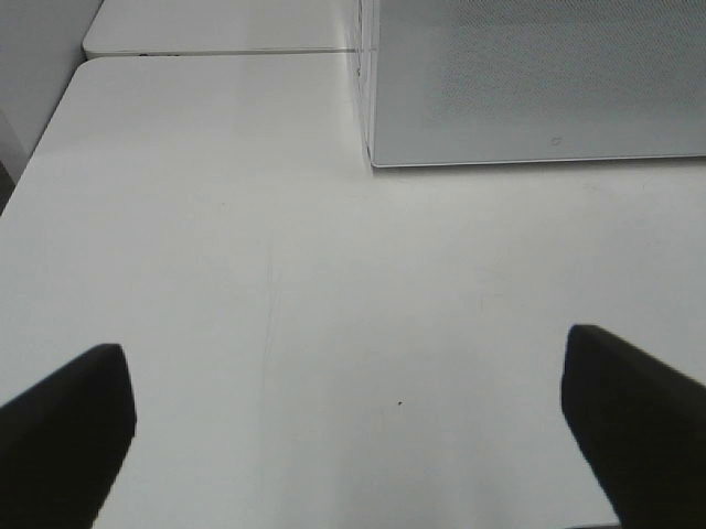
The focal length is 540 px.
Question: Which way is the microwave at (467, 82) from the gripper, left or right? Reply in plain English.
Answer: Looks like right.

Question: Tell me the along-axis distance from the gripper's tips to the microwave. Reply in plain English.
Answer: Approximately 39.0 cm.

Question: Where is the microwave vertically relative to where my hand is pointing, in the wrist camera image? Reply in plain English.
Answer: Estimate: 3.3 cm up.

